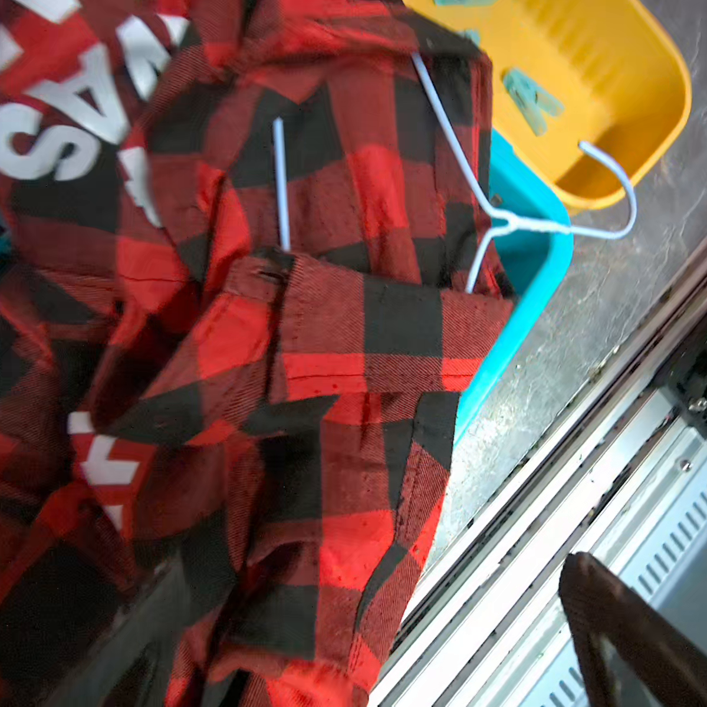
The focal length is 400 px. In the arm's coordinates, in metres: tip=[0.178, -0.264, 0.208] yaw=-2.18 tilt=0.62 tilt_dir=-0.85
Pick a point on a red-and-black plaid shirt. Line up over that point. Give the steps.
Red-and-black plaid shirt: at (303, 378)
Where the gripper would land: (345, 503)
Offset right in the image ≈ -0.018 m
Offset up in the image ≈ 0.047 m
Image right, in the arm's axes = (cos(yaw), sin(yaw)) = (cos(-2.18), sin(-2.18)) = (-0.572, -0.820)
Image up, in the arm's axes = (-sin(yaw), cos(yaw)) = (0.820, -0.572)
Move = offset right × image right + offset up × image up = -0.018 × (-0.572, -0.820) + 0.047 × (0.820, -0.572) = (0.049, -0.012) m
Goal = tip + move = (0.178, -0.264) + (0.049, -0.012) = (0.227, -0.276) m
Length of the move = √(0.049² + (-0.012)²) = 0.050 m
Lined up before moving (within 0.02 m)? 0.050 ≥ 0.02, so no
